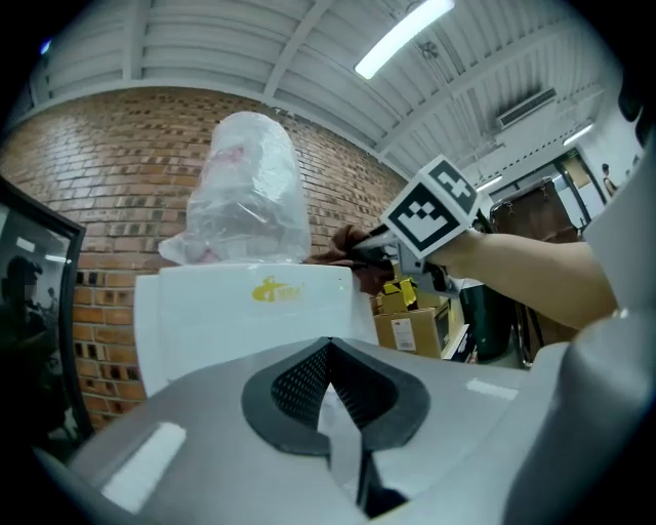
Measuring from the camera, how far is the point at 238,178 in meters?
0.22

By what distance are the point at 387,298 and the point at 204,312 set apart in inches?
29.96

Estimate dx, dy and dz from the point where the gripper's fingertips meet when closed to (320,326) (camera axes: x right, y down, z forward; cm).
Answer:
(-1.6, 2.5, 6.9)

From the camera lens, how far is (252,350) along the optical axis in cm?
12.9

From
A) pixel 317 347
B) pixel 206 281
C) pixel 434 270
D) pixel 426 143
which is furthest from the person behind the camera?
pixel 426 143

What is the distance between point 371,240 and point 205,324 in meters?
0.23

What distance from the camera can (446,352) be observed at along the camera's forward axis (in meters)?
0.52

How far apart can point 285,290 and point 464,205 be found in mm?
194

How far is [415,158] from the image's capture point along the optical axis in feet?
6.91

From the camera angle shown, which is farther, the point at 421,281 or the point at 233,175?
the point at 233,175

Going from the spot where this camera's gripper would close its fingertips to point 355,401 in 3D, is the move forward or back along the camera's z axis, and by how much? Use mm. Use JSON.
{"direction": "back", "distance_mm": 35}

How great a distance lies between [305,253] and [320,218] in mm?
565

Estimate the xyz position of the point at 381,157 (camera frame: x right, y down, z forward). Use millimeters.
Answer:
(769, -1461, 1891)

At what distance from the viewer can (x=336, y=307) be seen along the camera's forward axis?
20.2 cm

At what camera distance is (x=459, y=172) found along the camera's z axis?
0.359 ft

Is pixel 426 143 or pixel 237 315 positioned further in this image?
pixel 426 143

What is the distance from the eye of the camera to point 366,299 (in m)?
0.24

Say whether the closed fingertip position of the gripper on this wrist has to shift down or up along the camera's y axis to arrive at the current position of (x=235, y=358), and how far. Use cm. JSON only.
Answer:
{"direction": "down", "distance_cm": 3.7}

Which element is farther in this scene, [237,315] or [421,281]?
[421,281]

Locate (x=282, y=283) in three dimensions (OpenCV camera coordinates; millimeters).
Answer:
(-51, 25, 171)

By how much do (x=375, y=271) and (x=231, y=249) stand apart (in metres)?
0.22

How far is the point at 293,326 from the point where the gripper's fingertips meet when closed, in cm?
7.0

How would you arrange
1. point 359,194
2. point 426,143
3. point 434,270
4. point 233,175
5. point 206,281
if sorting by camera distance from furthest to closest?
point 426,143
point 359,194
point 233,175
point 434,270
point 206,281

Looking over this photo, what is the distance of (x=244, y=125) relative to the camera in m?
0.27

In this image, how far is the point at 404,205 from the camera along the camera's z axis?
0.443ft

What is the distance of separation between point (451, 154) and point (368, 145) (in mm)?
1556

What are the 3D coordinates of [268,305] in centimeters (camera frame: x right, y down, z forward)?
(-6.2, 4.6, 15.4)
